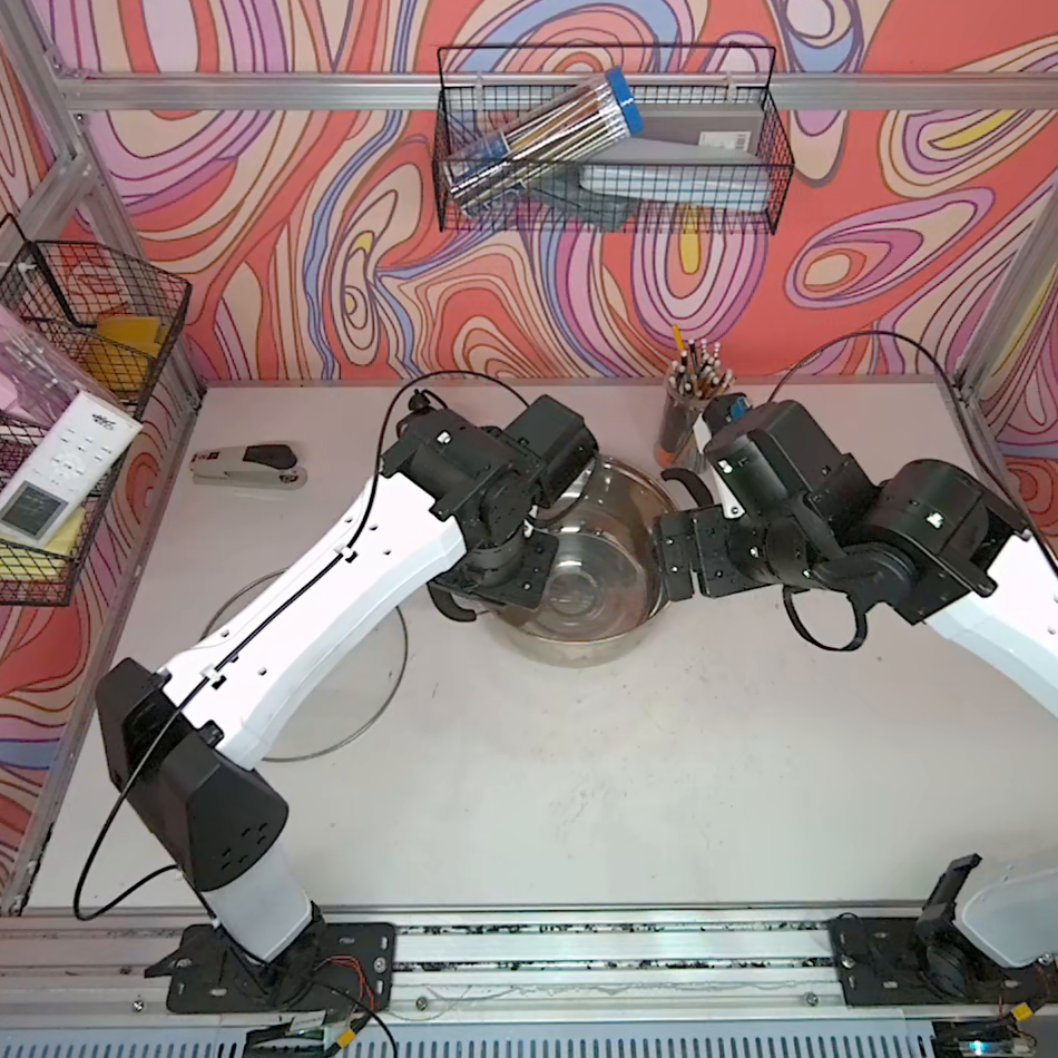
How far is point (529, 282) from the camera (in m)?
1.136
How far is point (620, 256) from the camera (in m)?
1.105
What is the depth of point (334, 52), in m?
0.905
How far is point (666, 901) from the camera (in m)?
0.795
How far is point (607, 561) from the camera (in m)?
1.033
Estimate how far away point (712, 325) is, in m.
1.194
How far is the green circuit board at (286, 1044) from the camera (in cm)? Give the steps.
Physical size ≈ 8.1 cm
Opposite edges: (242, 1044), (329, 1044)
Size in pixels = 329 - 242 = 87 px
Focal length ≈ 820 px
Distance = focal length × physical size / size in pixels = 820 × 8.1 / 87 = 76.3 cm
